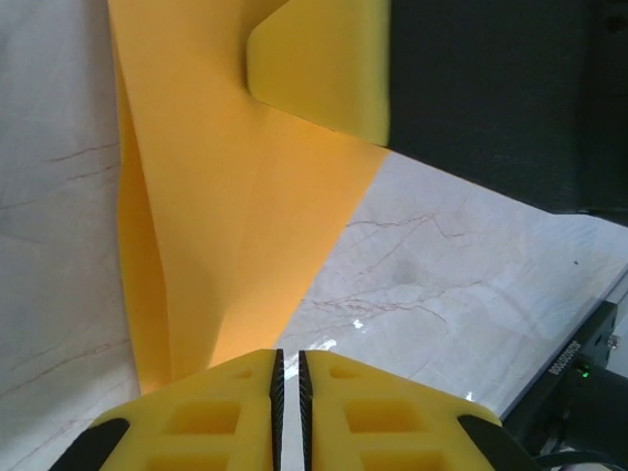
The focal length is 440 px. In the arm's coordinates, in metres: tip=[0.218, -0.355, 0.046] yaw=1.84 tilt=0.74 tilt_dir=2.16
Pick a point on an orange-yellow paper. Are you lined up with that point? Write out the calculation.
Orange-yellow paper: at (241, 194)
Where the gripper would land if lowered straight down: (221, 323)
Offset right in the image ~ 0.007 m
Offset up in the image ~ 0.033 m
Image right, in the arm's axes = (cos(yaw), sin(yaw)) = (cos(1.84), sin(1.84)) = (-0.266, 0.964)
Image up, in the arm's axes = (-sin(yaw), cos(yaw)) = (-0.964, -0.266)
Move = offset right * image right + offset up * image up = 0.007 * (-0.266, 0.964) + 0.033 * (-0.964, -0.266) = (-0.034, -0.002) m
Target = tip + move = (0.218, -0.355) + (-0.034, -0.002) = (0.184, -0.357) m
Distance to move = sqrt((-0.034)**2 + (-0.002)**2) = 0.034 m
Lined up (within 0.02 m)? 0.034 >= 0.02, so no
